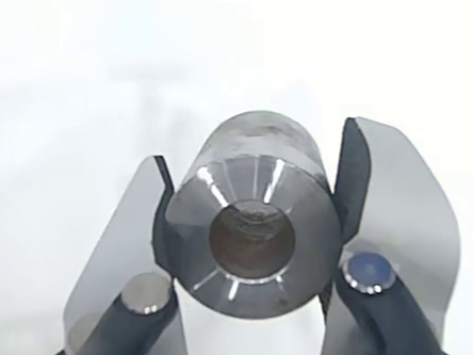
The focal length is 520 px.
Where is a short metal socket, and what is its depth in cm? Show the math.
Position in the image: (251, 229)
Endpoints: (167, 240), (330, 195)
Size in the image = √((330 − 167)² + (240 − 195)²) = 169 px
True size ≈ 3.4 cm
Depth = focal length × true size ÷ size in the image = 520 × 3.4 ÷ 169 = 10.5 cm
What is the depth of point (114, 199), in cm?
22.0
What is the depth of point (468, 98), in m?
0.211
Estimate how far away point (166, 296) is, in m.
0.085
